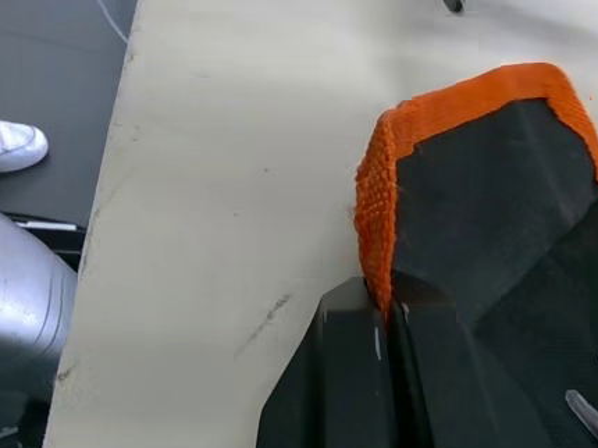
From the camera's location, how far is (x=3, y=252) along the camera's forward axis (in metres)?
0.33

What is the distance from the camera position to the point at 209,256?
5.09 inches

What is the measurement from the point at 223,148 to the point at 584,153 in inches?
4.19

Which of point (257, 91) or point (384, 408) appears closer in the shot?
point (384, 408)

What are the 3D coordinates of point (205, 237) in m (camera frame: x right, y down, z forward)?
(-0.022, 0.003, 0.132)

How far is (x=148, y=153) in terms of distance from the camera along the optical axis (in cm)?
14.4

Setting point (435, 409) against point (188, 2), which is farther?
point (188, 2)

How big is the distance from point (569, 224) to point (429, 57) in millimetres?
73

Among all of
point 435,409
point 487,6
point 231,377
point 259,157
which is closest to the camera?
point 435,409

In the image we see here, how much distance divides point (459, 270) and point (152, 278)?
0.07 metres

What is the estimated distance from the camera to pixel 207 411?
4.33 inches

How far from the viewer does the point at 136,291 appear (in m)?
0.12

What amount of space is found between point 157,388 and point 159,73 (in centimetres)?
9.2

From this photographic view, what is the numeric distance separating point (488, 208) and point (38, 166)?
38.06 inches

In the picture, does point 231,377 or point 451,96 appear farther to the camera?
point 451,96

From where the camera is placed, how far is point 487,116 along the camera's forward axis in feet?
0.50

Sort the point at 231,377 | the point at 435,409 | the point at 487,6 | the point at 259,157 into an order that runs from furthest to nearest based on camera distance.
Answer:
1. the point at 487,6
2. the point at 259,157
3. the point at 231,377
4. the point at 435,409

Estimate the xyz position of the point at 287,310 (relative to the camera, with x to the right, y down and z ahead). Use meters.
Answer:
(-0.003, 0.020, 0.123)

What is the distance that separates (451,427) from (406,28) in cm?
16.5

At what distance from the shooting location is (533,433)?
0.06 metres

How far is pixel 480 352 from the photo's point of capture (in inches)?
2.67

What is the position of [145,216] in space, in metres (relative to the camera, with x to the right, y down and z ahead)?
(-0.036, -0.002, 0.132)

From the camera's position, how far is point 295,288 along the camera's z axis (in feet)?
0.41
